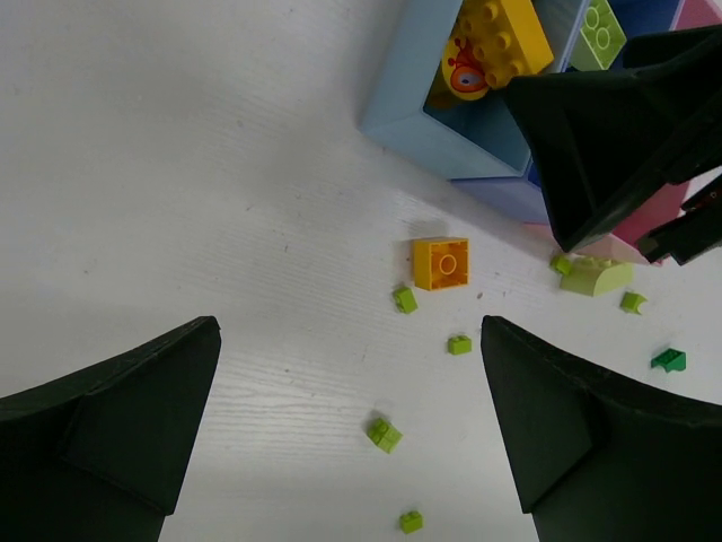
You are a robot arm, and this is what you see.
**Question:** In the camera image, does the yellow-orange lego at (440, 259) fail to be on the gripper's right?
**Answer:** no

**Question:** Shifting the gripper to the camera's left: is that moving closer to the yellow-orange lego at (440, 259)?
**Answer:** no

